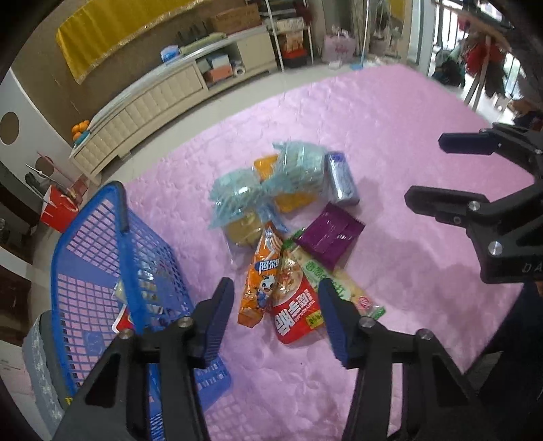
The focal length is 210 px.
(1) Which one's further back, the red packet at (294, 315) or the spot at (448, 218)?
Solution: The red packet at (294, 315).
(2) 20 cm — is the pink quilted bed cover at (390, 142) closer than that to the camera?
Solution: No.
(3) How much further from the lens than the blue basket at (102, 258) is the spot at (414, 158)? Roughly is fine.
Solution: 4 cm.
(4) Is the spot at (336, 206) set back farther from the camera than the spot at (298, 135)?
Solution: No.
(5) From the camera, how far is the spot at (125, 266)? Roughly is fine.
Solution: 13 cm.
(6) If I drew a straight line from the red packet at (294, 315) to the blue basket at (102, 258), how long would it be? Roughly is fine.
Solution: 28 cm.
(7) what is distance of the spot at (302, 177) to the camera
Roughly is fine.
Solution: 24 cm.
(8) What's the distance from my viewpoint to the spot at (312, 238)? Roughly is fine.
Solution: 23 cm.
